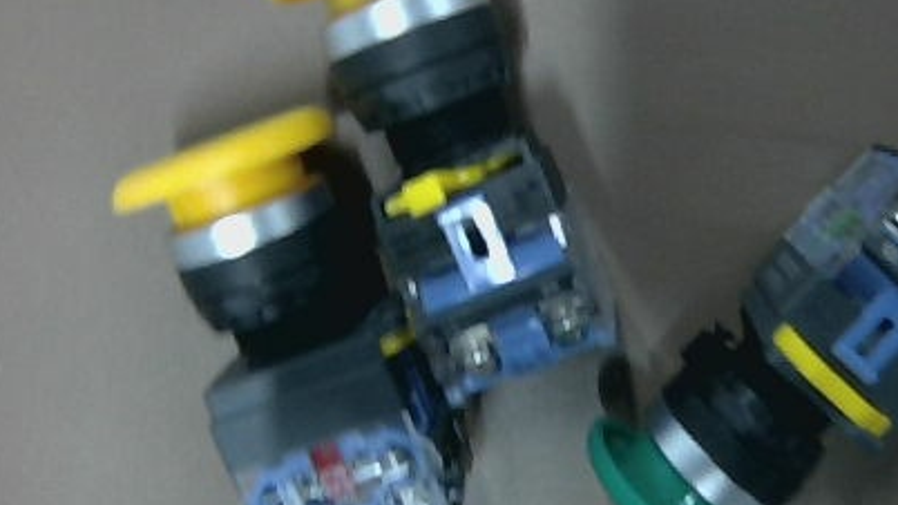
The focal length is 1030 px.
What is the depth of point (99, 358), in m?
0.206
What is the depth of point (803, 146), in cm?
19.5
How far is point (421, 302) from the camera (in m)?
0.176
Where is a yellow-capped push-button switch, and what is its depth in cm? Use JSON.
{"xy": [249, 166], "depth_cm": 17.7}
